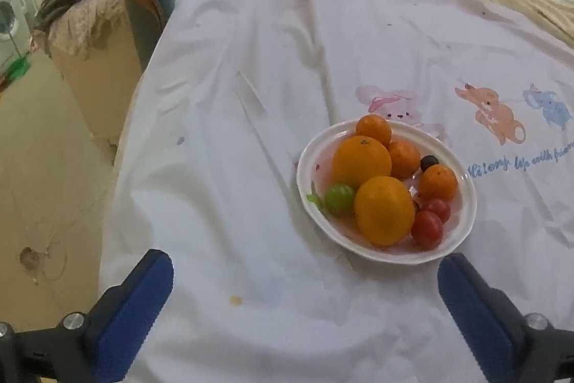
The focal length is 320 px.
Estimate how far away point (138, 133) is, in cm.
36.4
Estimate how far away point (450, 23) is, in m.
0.650
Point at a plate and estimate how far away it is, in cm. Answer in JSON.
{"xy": [315, 160], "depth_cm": 34.5}
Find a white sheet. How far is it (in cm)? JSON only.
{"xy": [341, 346], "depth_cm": 21.7}
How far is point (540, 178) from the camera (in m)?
0.346
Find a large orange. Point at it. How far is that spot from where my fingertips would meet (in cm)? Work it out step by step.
Where the fingertips would meet: pixel (303, 246), depth ≈ 13.1 cm
Large orange: pixel (360, 157), depth ≈ 30.8 cm
Forward = object depth − fingertip depth = 30.8 − 13.1 = 17.7 cm
Right of the fingertips ≈ 5.5 cm
Down from the fingertips ≈ -4.1 cm
Total distance = √(forward² + right² + down²) = √(17.7² + 5.5² + (-4.1)²) = 19.0 cm
